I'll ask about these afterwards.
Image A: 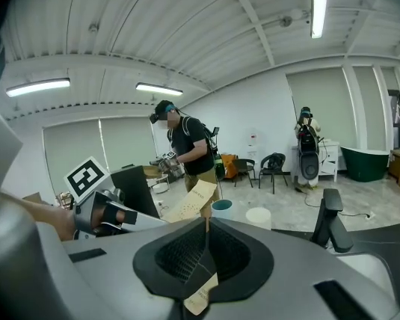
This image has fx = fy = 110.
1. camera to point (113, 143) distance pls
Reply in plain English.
314 cm from the camera.
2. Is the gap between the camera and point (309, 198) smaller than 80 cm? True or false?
False.
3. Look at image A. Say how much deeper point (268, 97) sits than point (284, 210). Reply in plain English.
Roughly 100 cm farther from the camera.
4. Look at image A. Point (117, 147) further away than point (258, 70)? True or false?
True.
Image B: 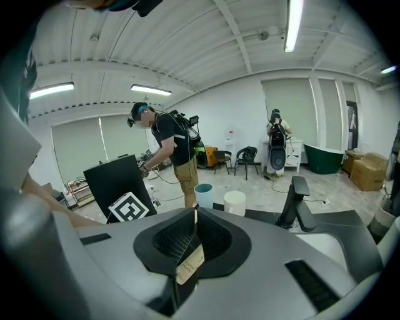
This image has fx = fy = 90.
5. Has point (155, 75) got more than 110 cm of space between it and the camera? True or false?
True.
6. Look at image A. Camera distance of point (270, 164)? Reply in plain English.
209 cm.
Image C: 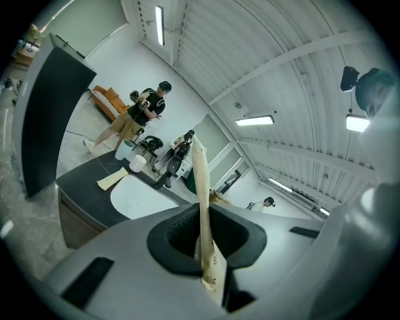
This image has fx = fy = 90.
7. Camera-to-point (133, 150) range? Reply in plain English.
Depth: 224 cm.
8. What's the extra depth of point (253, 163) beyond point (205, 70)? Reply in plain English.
By about 233 cm.
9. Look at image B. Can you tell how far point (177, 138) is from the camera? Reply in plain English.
Close to 94 cm.
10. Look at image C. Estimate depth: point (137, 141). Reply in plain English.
Close to 262 cm.
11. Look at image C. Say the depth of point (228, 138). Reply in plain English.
I'd estimate 401 cm.
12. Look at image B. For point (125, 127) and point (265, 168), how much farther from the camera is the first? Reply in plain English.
Point (125, 127) is 77 cm farther back.
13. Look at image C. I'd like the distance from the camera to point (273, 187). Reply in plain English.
421 cm from the camera.
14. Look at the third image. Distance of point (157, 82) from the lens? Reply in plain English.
Estimated at 249 cm.
